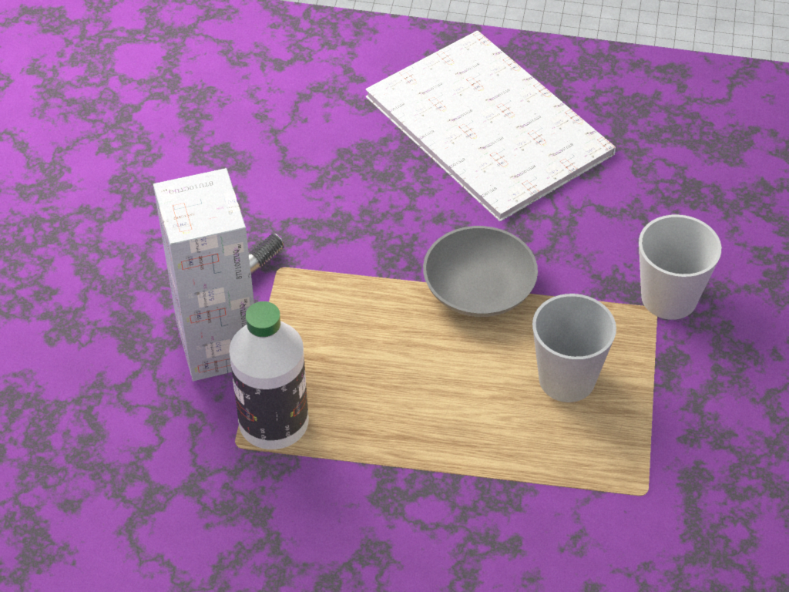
The camera's distance to the book located at [490, 124] comes out to 177 cm.
The book located at [490, 124] and the bottle located at [269, 379] sit about 48 cm from each other.
The range offset of point [310, 10] beyond the box located at [206, 266] is 47 cm.
When the bottle located at [269, 379] and the bowl located at [480, 270] are compared by distance to the camera, the closer is the bottle.
